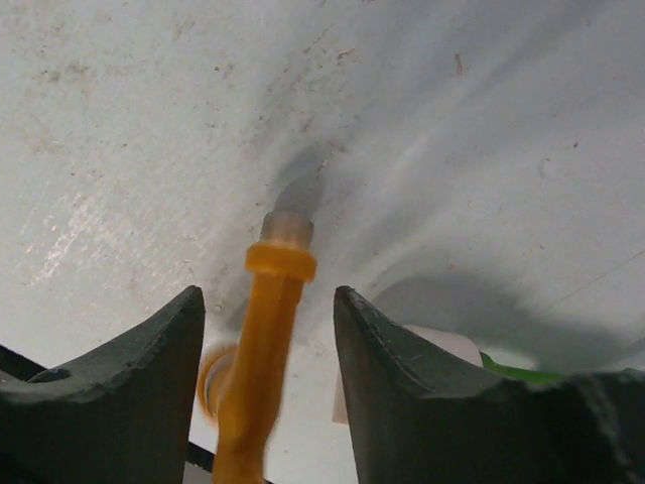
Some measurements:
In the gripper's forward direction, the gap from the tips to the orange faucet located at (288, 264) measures 0.007 m.
